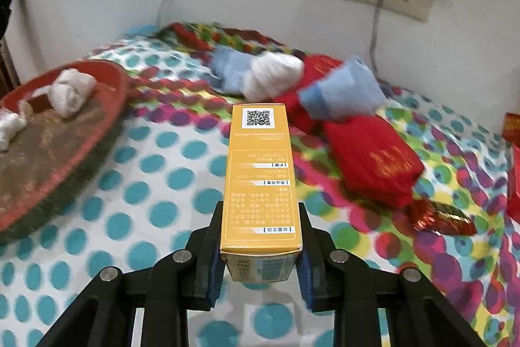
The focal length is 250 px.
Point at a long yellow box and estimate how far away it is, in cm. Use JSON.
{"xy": [259, 175], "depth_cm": 10.4}
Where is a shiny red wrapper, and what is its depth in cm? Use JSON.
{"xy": [442, 215], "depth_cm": 15.1}
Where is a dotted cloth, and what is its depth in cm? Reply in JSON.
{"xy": [149, 207], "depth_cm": 17.7}
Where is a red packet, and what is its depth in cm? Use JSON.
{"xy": [373, 163], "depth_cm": 16.5}
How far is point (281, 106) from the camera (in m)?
0.138
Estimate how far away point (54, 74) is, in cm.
30.3
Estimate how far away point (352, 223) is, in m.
0.172
